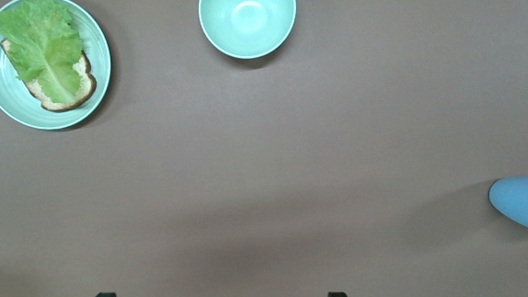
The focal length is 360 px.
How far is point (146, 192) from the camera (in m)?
0.570
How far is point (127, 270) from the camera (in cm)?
58.6
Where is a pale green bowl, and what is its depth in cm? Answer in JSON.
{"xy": [247, 0], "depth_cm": 52.0}
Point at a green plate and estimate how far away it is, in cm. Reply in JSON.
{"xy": [6, 88], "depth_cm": 54.4}
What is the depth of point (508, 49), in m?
0.533
